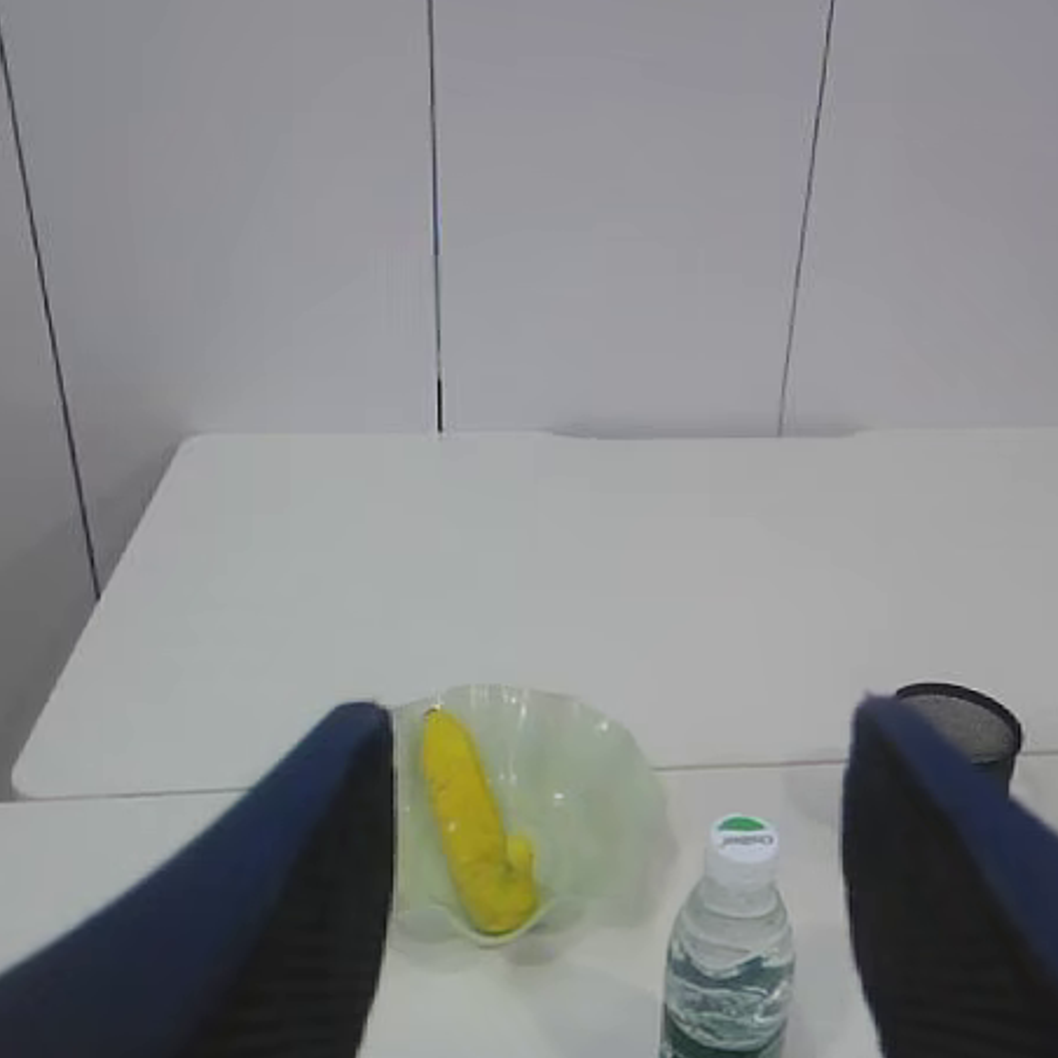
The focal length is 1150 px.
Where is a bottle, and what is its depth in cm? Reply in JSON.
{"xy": [729, 972], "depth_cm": 51.7}
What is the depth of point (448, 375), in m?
1.310
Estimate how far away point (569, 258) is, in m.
1.264
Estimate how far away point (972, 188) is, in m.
1.282
